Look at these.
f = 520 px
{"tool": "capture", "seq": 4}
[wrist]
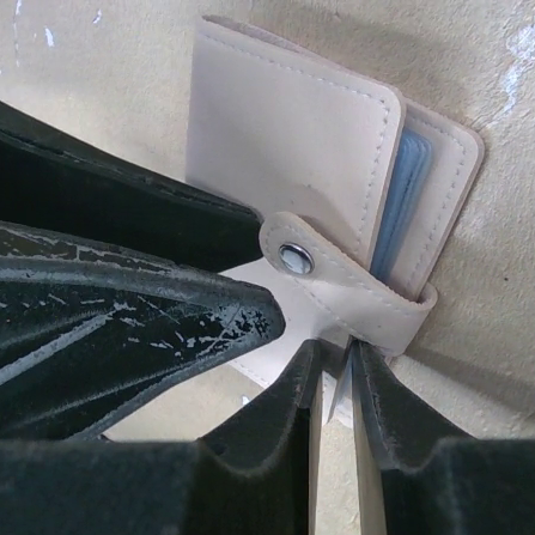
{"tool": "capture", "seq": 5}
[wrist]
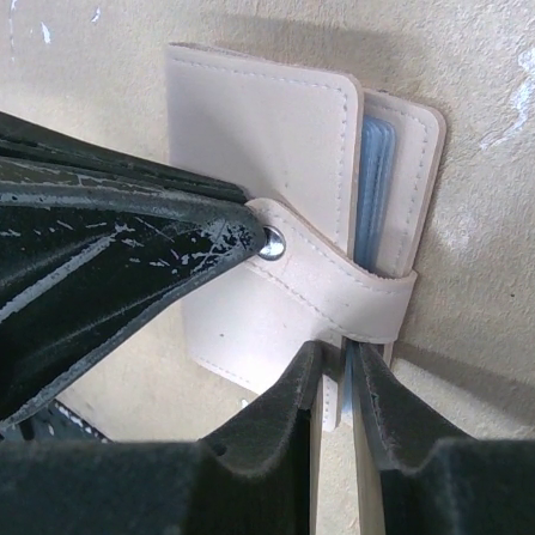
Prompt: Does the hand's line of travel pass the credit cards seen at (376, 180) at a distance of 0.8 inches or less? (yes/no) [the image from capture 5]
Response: No.

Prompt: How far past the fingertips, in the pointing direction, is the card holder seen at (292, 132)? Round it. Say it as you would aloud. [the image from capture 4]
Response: One inch.

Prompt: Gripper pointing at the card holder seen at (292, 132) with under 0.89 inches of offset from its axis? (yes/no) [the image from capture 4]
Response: No.

